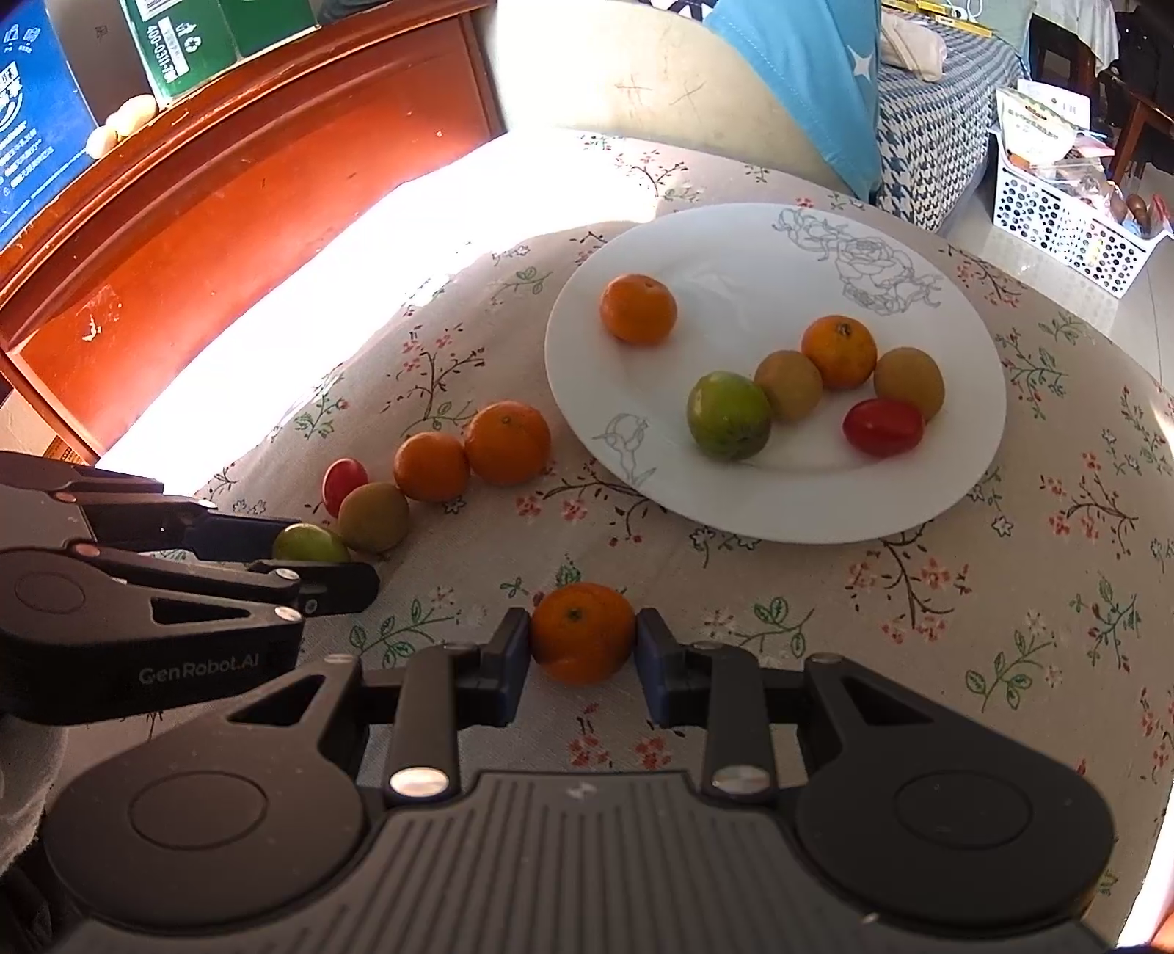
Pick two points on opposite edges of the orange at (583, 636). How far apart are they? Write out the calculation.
Real size ≈ 2.7 cm
Edge pixels: (583, 582), (583, 687)
Apparent size = 687 - 582 = 105 px
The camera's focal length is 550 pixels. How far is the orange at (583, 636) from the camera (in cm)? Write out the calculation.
Depth = focal length × real size / apparent size = 550 × 2.7 / 105 = 14.1 cm
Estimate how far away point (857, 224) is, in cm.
24.1
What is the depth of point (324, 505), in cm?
20.9
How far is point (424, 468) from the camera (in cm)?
19.6
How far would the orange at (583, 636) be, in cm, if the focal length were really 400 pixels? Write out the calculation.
Depth = focal length × real size / apparent size = 400 × 2.7 / 105 = 10.3 cm
